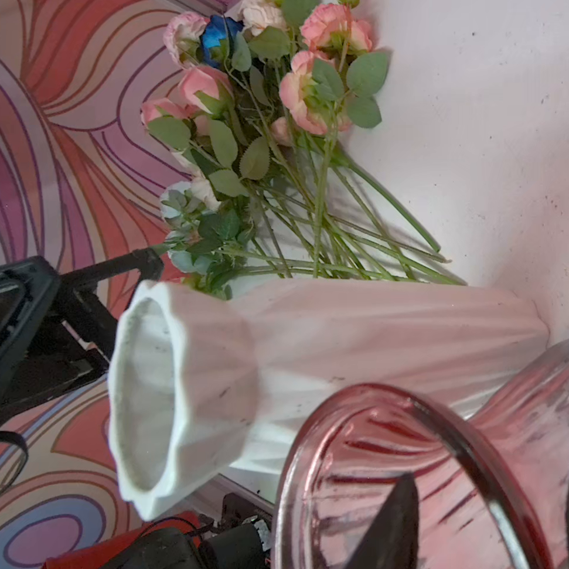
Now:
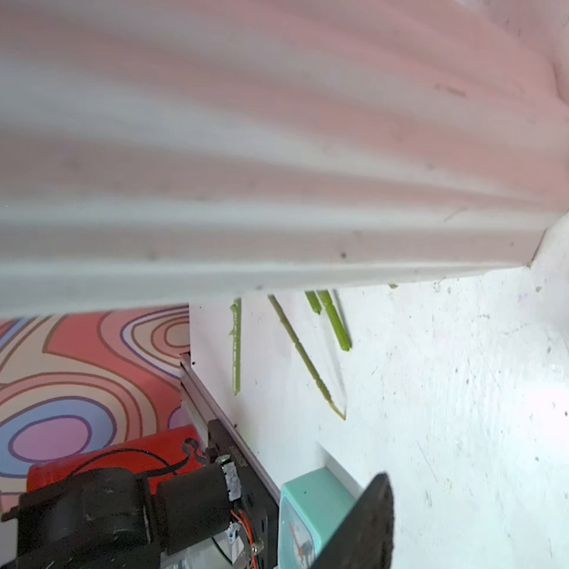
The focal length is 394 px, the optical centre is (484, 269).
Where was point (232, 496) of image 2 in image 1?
[265, 546]
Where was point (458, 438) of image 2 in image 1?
hidden
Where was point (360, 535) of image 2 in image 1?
on the gripper
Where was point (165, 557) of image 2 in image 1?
out of view
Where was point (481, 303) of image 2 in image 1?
hidden
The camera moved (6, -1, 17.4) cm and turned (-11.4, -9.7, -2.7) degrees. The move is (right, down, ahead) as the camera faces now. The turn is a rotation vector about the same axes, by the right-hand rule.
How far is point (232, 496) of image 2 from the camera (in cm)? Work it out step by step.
Match in image 1: (265, 546)
Lens distortion: small, but non-square pixels can throw off triangulation
Depth ≈ 38.1 cm
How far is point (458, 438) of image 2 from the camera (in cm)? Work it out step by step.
Match in image 1: hidden, so can't triangulate
Depth ≈ 18.0 cm
